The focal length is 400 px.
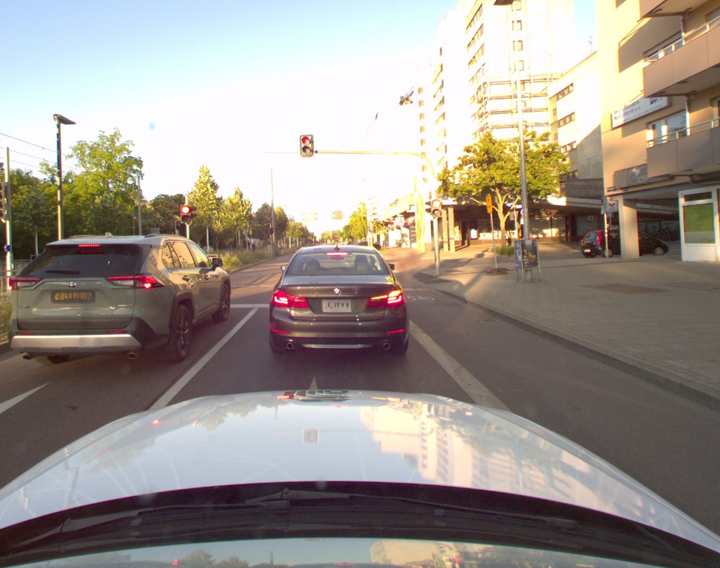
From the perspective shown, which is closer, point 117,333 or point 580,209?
point 117,333

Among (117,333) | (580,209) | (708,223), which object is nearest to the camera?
(117,333)

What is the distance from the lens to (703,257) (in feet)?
50.8

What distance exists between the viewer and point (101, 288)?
4.11m

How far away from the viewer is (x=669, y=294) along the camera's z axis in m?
9.16

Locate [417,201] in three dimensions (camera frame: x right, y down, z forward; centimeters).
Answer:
(607, -910, 4467)

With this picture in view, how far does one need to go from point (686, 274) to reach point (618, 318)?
694 centimetres

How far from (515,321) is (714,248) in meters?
11.8

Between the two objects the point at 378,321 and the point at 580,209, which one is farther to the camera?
the point at 580,209

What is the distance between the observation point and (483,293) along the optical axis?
417 inches

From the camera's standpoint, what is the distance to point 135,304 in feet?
13.8

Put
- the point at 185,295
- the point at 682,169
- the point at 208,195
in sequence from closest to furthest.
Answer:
1. the point at 185,295
2. the point at 682,169
3. the point at 208,195

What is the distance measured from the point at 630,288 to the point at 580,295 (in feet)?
5.21

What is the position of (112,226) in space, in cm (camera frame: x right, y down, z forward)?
(-2249, -509, 3324)

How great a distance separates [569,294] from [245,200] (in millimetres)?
29067

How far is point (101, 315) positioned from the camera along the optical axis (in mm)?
4082

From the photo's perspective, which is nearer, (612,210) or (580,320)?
(580,320)

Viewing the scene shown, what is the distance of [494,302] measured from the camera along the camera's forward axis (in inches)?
364

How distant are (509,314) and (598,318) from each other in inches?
53.4

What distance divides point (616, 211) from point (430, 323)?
17.7 meters

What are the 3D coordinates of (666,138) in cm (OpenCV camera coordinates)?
(1137, -549, 1613)

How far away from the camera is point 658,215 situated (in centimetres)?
4096

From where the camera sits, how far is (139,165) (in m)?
62.2
